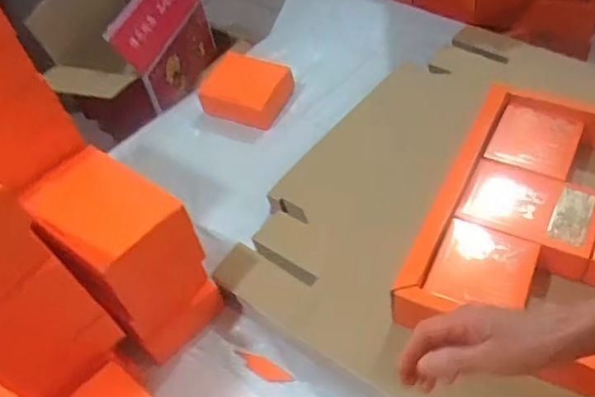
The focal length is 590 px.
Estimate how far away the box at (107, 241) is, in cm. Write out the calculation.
Opposite edges: (61, 163), (204, 326)
Actual span ≈ 26.4 cm
Span in the image = √((204 − 61)² + (326 − 163)²) = 217 px
Depth = focal length × actual span / span in the image = 590 × 26.4 / 217 = 71.8 cm
